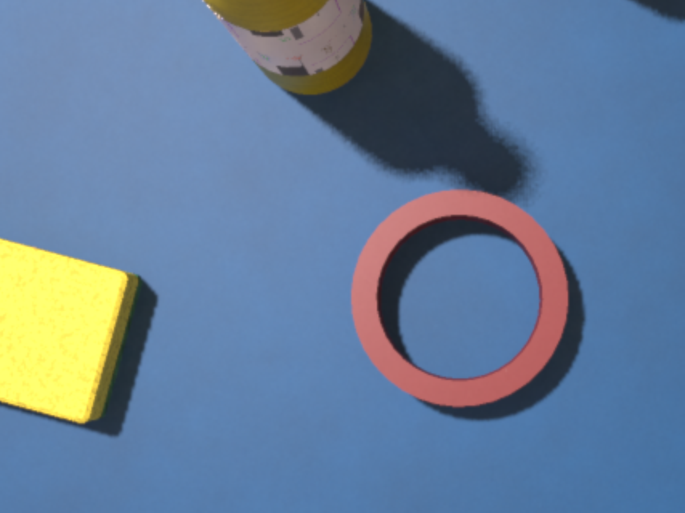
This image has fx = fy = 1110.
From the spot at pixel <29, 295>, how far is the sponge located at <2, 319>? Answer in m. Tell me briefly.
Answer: The spot at pixel <29, 295> and the sponge located at <2, 319> are 0.017 meters apart.
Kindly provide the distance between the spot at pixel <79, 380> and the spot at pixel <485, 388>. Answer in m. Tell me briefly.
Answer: The spot at pixel <79, 380> and the spot at pixel <485, 388> are 0.185 meters apart.
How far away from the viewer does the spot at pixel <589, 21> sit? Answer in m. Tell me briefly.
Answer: From where the picture was taken, the spot at pixel <589, 21> is about 0.531 meters away.
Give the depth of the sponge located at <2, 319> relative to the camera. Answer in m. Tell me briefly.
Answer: The sponge located at <2, 319> appears at a camera distance of 0.527 meters.
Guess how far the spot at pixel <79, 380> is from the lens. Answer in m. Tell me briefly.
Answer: Seen from the camera, the spot at pixel <79, 380> lies at a depth of 0.521 meters.
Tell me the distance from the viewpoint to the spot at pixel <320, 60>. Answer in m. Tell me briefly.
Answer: The distance between the lens and the spot at pixel <320, 60> is 0.485 meters.
